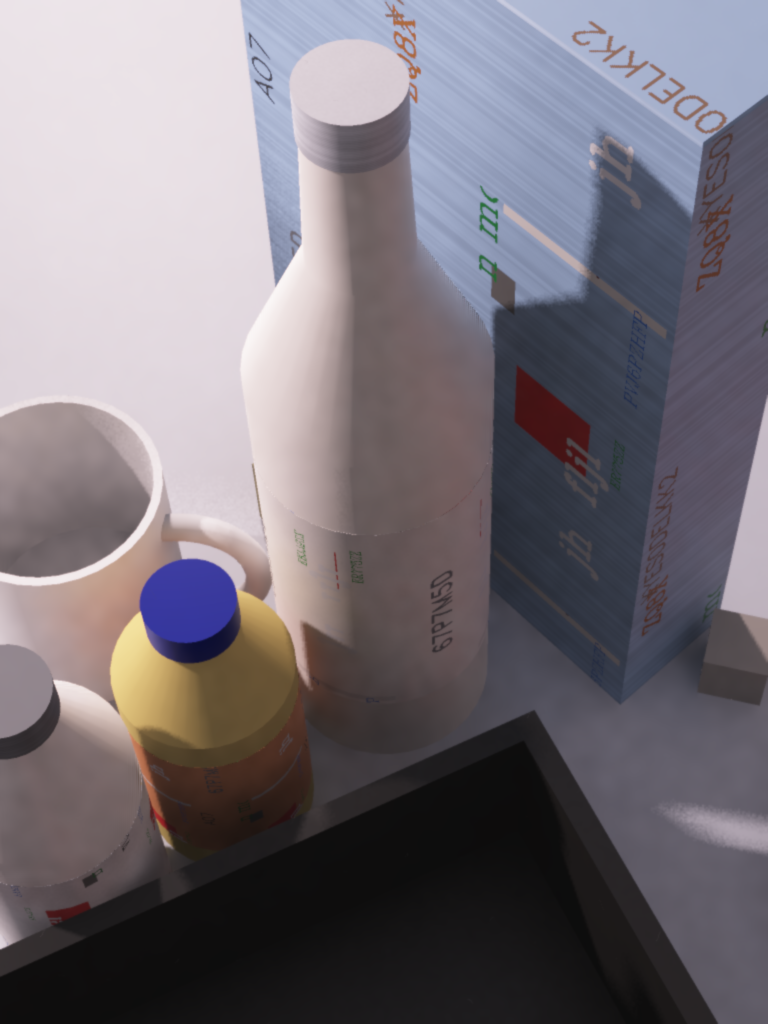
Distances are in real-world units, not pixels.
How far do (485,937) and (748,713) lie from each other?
0.433 ft

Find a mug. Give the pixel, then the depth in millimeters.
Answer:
(77, 520), 768 millimeters

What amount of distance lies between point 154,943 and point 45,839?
0.258 ft

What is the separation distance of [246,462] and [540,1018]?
0.256 meters

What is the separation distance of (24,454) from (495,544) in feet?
0.582

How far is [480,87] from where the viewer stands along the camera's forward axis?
54.3 cm

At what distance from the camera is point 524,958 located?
672 millimetres

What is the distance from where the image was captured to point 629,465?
23.93 inches

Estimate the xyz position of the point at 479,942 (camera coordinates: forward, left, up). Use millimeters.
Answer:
(675, -33, -149)

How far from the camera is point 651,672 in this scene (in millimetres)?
728

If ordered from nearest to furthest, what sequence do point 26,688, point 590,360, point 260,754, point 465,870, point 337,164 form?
point 337,164
point 26,688
point 590,360
point 260,754
point 465,870

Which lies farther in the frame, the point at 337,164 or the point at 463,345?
the point at 463,345

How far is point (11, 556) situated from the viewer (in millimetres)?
761

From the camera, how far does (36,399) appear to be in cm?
70.4

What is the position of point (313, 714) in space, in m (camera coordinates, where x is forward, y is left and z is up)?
(0.716, 0.026, -0.074)

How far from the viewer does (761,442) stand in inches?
31.09

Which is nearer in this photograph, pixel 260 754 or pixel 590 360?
pixel 590 360

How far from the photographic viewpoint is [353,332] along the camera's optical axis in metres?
0.539
